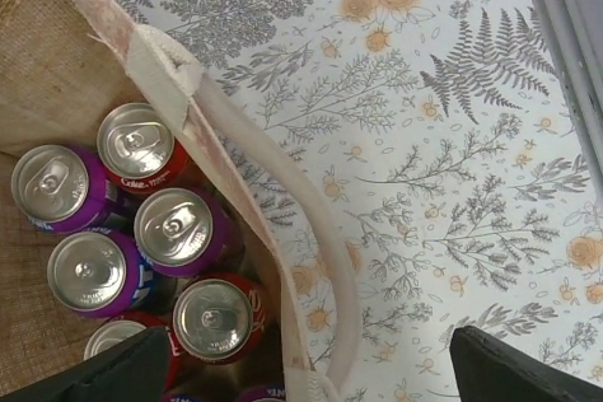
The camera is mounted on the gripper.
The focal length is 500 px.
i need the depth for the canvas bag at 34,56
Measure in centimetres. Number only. 25
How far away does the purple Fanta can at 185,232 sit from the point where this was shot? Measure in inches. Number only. 13
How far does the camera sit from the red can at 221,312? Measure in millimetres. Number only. 332
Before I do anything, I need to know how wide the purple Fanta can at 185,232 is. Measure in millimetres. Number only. 61
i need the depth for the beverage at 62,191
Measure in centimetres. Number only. 34
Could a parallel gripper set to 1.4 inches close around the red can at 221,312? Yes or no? No
